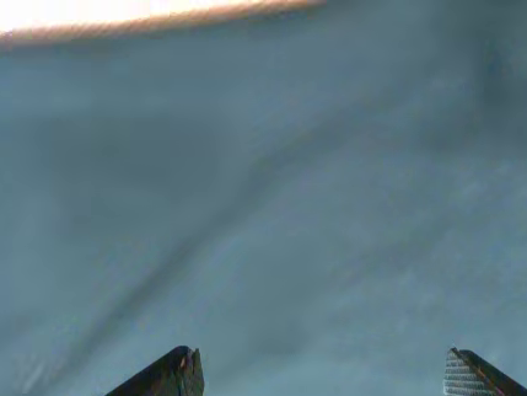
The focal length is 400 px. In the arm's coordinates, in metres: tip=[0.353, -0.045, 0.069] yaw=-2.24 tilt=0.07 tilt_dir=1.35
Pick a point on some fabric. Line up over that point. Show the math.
Fabric: pixel (304, 209)
Going straight down, the gripper lands at: (336, 217)
Gap right in the image ≈ -0.014 m
Gap up in the image ≈ 0.003 m
Image right, in the arm's axes = (cos(yaw), sin(yaw)) = (cos(-2.24), sin(-2.24)) = (-0.620, -0.784)
Image up, in the arm's axes = (-sin(yaw), cos(yaw)) = (0.784, -0.620)
Move = gap right · image right + gap up · image up = -0.014 · (-0.620, -0.784) + 0.003 · (0.784, -0.620) = (0.011, 0.009) m
Target = tip + move = (0.353, -0.045) + (0.011, 0.009) = (0.364, -0.036) m
Distance to move = √(0.011² + 0.009²) = 0.014 m
Lined up already (within 0.02 m)? 0.014 < 0.02, so yes
